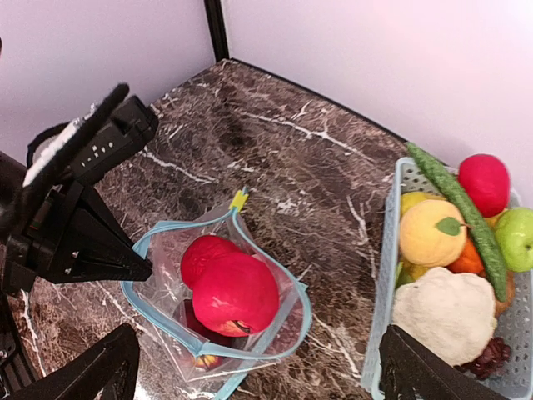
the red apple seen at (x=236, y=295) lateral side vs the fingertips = left
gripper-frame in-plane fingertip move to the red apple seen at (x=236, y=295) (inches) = left by 0.7 / down by 2.8
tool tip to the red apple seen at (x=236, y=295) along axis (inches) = 3.9
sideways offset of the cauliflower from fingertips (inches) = right by 6.0
